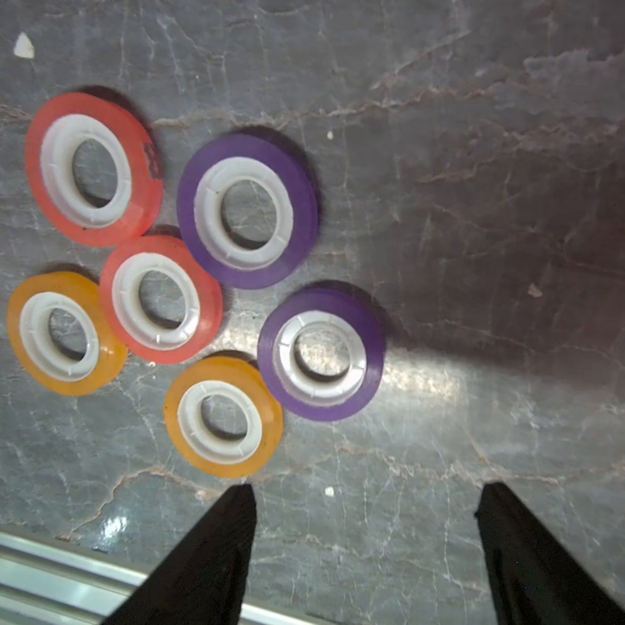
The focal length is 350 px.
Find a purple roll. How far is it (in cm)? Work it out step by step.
Location: (234, 159)
Endpoints: (195, 260), (295, 160)
Apparent span = sqrt((295 - 195)**2 + (260 - 160)**2) = 141 px
Physical span ~ 5.5 cm
Distance from the camera = focal length * physical span / apparent span = 350 * 5.5 / 141 = 13.7 cm
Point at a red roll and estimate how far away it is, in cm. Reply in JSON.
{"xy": [158, 344], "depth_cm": 15.6}
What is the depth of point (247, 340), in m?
0.16
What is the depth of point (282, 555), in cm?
18.3
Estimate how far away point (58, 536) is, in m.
0.20
